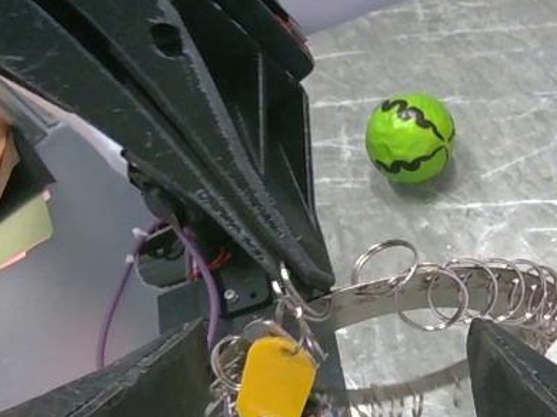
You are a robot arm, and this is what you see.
Query: After rotating the frame by 180°, which direction from the black squiggle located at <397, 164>, right or left, would you look to find the yellow key located at <280, 372>?
[A] right
[B] left
Result: [A]
Query: Drag the black squiggle horizontally toward the nearest side edge of the frame. Which of its sides is at the front, left or right?
[A] left
[B] right
Result: [B]
Query: If I poke the right side of the yellow key located at <280, 372>, as seen in the image, does it move closer to the green ball?
[A] no
[B] yes
Result: [A]
Query: Of the green ball and the yellow key located at <280, 372>, is the green ball the one that isn't nearer the camera?
[A] no
[B] yes
Result: [B]
Query: Which would take more wrapping paper to cover completely, the yellow key located at <280, 372> or the green ball?
[A] the green ball
[B] the yellow key
Result: [A]
Query: If each were laid down on its own shelf, which would need the shorter shelf, the yellow key located at <280, 372> or the green ball?
[A] the yellow key
[B] the green ball
Result: [A]
